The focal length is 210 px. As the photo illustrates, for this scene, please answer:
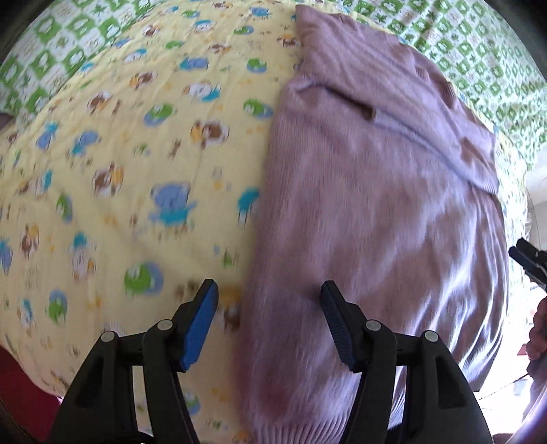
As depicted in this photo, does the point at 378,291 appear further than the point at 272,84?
No

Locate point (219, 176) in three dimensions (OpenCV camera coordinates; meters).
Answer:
(-0.036, -0.037, 0.143)

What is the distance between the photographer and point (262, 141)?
0.155 m

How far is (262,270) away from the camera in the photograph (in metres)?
0.127

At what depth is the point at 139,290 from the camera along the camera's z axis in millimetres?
115

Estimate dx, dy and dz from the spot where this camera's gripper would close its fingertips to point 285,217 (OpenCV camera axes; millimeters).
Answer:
(10, -42, 4)

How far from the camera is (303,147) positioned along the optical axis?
0.488ft

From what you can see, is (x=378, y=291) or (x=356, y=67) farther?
(x=356, y=67)

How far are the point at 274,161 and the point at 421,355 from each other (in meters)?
0.144

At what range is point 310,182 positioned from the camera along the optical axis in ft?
0.466

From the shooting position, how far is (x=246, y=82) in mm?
169

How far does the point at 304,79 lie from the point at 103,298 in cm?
26.0

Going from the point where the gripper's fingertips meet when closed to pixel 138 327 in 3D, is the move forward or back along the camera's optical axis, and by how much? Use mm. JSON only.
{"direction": "back", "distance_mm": 22}

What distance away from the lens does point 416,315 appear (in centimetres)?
12.2

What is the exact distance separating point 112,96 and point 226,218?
0.640 feet

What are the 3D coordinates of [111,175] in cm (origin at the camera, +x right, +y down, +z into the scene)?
(-12.9, -4.4, 13.1)

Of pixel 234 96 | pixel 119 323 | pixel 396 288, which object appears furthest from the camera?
pixel 234 96

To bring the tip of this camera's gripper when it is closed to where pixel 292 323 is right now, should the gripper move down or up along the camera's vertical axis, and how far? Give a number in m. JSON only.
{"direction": "down", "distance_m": 0.023}

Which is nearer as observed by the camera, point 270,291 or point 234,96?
point 270,291

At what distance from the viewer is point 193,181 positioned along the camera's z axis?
139 mm

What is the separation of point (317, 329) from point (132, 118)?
0.230m

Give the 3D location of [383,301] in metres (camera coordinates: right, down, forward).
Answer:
(0.080, 0.051, 0.128)

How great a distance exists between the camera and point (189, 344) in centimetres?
7.0

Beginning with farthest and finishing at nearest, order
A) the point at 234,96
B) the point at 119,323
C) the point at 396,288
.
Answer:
the point at 234,96, the point at 396,288, the point at 119,323

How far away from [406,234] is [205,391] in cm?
18.7

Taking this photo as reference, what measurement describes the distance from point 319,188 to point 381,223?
56 millimetres

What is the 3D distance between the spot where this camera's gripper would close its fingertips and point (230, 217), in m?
0.050
